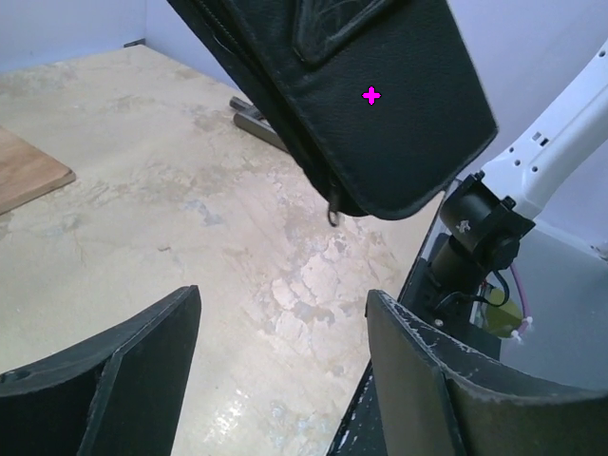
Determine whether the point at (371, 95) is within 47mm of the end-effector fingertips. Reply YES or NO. NO
